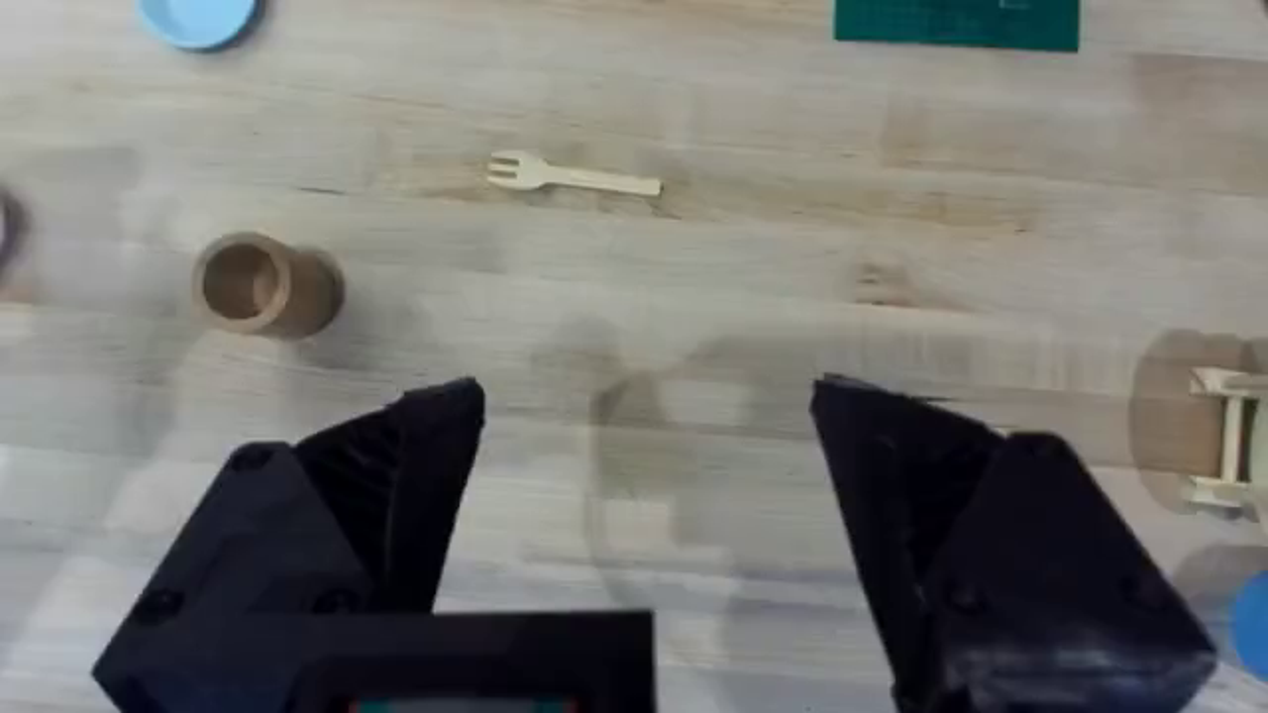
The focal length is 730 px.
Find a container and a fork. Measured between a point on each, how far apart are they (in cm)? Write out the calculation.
Container: pixel (264, 284), depth ~ 44.4 cm
Fork: pixel (571, 179), depth ~ 47.1 cm
Difference in the image plane ~ 19.9 cm
Depth difference = 47.1 - 44.4 = 2.7 cm
Total distance = sqrt(difference in the image plane**2 + depth difference**2) = sqrt(19.9**2 + 2.7**2) = 20.1 cm
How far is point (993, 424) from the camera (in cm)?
47.2
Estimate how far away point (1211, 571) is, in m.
0.467
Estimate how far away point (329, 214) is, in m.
0.474
